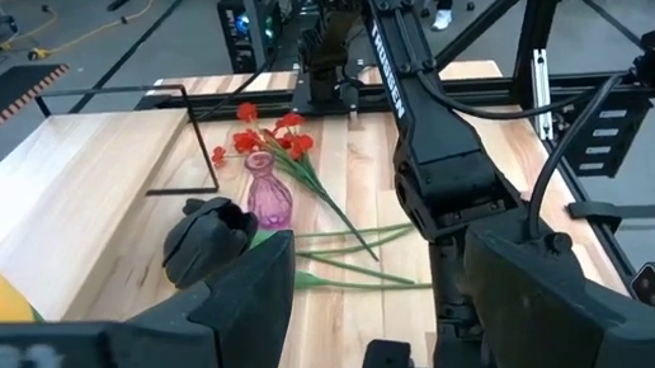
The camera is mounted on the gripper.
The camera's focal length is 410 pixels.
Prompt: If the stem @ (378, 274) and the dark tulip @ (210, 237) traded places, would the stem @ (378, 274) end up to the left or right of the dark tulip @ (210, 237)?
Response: left

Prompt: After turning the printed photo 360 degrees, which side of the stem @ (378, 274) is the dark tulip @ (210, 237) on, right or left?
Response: left

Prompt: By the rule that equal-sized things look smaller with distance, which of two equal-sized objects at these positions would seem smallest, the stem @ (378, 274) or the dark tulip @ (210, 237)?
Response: the stem

